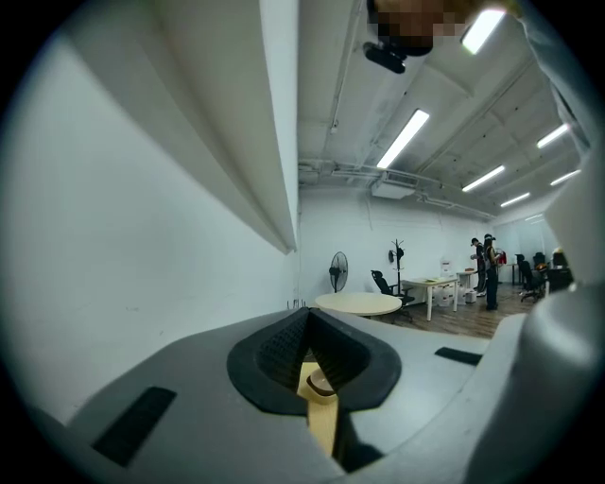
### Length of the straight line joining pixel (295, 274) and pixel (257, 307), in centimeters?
217.5

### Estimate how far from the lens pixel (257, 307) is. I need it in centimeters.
70.0

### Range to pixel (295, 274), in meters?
2.846

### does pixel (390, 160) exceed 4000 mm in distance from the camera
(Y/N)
N

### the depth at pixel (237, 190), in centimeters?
46.0

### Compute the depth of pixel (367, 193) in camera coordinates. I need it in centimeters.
341.2

